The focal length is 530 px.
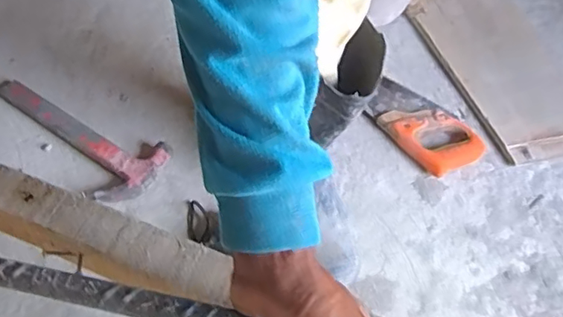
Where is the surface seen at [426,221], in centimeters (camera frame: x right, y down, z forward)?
(19.6, 9.1, 79.0)

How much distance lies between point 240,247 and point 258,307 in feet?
0.131

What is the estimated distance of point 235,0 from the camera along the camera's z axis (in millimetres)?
294

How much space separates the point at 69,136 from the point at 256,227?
1.617 ft

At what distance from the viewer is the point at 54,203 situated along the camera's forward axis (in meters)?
0.455

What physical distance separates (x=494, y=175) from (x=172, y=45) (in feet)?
1.767

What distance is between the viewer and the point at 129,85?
0.814 meters

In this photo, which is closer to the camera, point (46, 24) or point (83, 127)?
point (83, 127)

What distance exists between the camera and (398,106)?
0.888 m

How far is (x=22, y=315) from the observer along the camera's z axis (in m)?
0.579

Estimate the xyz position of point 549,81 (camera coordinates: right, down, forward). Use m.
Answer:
(0.430, -0.125, 0.982)

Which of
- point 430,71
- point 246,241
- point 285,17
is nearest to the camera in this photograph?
point 285,17

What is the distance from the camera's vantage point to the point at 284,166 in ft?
1.022

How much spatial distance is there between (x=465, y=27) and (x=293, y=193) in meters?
0.803

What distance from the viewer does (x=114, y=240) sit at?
1.458ft

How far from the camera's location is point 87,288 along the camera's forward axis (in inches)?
13.72

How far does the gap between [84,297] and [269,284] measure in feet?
0.438

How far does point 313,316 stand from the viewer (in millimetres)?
318

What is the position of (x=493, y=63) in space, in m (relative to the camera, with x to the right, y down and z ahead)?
(0.347, -0.158, 0.988)

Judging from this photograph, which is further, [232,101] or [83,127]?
[83,127]

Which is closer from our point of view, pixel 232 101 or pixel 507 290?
pixel 232 101

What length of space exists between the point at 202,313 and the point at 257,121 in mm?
139

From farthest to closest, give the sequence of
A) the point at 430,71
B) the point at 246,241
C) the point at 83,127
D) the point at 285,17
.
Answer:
the point at 430,71 → the point at 83,127 → the point at 246,241 → the point at 285,17
